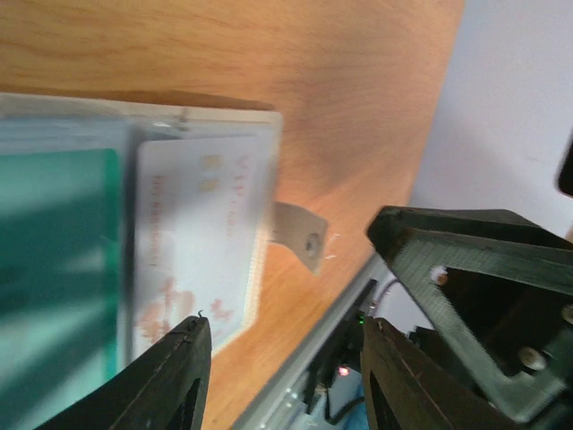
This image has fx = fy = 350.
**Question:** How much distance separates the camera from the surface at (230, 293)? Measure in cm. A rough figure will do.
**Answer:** 15 cm, roughly.

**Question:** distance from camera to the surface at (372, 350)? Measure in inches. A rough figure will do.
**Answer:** 4 in, roughly.

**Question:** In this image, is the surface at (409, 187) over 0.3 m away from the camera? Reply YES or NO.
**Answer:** YES

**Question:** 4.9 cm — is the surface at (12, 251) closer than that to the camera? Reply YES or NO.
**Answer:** NO

